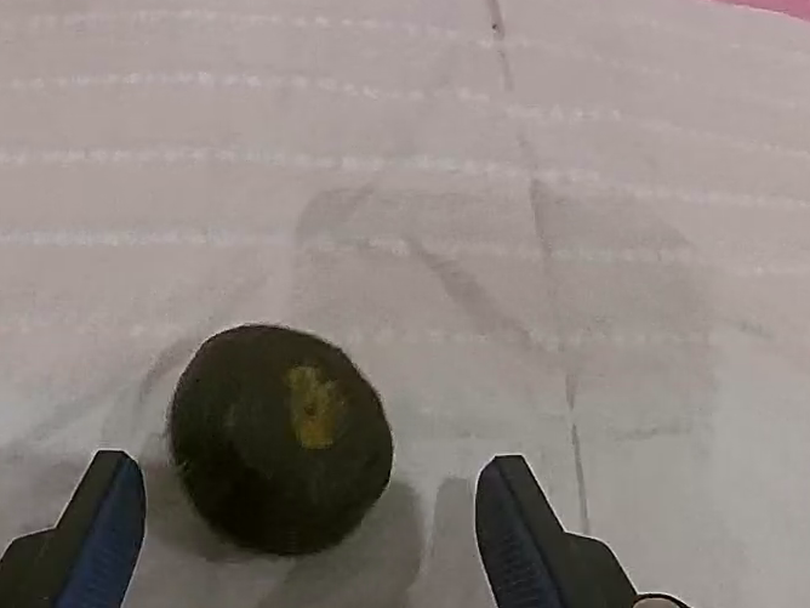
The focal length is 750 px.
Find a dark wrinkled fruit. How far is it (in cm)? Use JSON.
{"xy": [279, 433], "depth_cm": 11.2}
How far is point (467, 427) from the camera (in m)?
0.144
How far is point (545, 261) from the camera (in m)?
0.160
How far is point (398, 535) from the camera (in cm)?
13.4
